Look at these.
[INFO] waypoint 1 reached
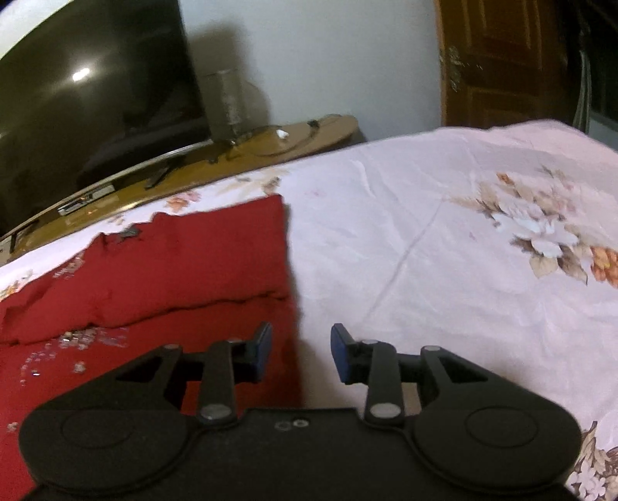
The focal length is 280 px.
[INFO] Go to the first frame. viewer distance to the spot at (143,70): 60.3 cm
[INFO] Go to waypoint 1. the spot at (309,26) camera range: 81.9 cm
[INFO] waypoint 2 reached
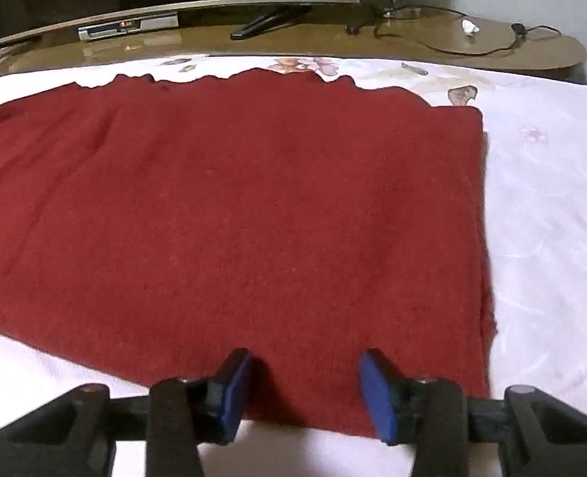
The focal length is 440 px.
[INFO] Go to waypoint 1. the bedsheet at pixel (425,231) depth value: 26.6 cm
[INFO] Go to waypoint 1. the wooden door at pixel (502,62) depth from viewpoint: 82.5 cm
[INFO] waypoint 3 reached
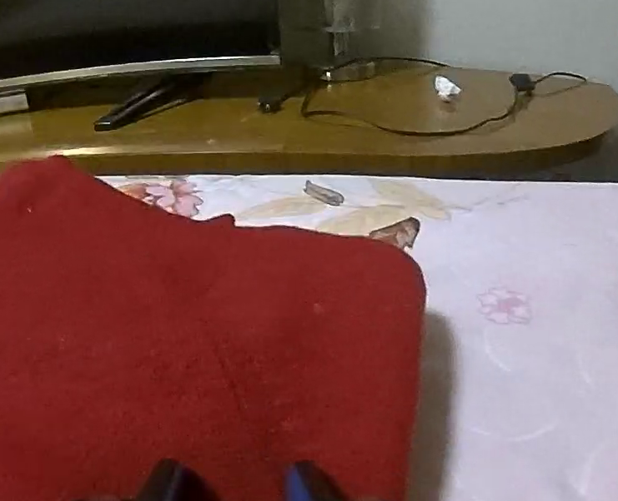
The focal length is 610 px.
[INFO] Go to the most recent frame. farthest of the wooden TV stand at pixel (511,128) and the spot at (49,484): the wooden TV stand at pixel (511,128)
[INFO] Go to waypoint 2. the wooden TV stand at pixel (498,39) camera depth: 76.2 cm
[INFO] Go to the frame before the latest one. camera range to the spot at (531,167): 25.2 cm
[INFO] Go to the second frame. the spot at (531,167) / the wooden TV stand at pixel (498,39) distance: 67.6 cm
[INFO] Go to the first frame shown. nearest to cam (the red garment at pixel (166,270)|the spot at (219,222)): the red garment at pixel (166,270)
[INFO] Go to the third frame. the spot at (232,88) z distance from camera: 85.5 cm
